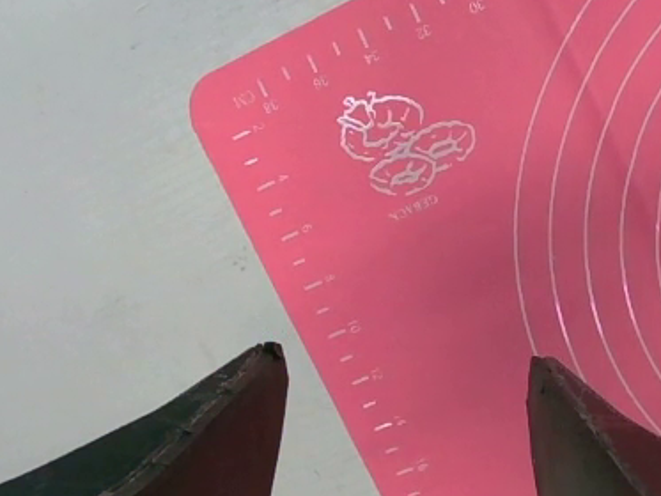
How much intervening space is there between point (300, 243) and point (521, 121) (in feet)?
0.291

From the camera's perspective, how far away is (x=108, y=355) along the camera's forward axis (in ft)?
0.986

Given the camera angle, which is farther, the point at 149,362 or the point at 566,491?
the point at 149,362

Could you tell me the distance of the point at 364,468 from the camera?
0.941 feet

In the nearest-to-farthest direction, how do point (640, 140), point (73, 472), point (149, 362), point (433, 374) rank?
point (73, 472)
point (640, 140)
point (433, 374)
point (149, 362)

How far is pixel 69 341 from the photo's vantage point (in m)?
0.303

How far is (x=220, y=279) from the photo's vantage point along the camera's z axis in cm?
28.7

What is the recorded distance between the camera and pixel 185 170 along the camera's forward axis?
0.283 metres

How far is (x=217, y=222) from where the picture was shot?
11.16 inches

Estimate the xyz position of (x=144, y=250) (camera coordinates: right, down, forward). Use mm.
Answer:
(-67, 1, 291)

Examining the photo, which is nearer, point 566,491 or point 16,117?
point 566,491

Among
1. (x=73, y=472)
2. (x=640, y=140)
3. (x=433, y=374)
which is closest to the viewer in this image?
(x=73, y=472)

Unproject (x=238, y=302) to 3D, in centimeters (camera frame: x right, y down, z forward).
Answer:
(-3.3, 2.0, 28.7)

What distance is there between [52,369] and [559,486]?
244 mm

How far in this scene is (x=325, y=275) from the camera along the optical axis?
27.8cm

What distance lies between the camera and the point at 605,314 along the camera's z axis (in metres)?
0.260

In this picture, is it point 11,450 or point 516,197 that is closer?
point 516,197

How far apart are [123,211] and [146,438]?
0.199 meters

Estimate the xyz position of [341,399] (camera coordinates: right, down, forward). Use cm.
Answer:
(0.5, 5.6, 28.4)

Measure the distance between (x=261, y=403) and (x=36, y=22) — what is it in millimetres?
206

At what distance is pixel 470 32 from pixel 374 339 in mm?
112

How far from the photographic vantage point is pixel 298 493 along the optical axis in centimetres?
29.4
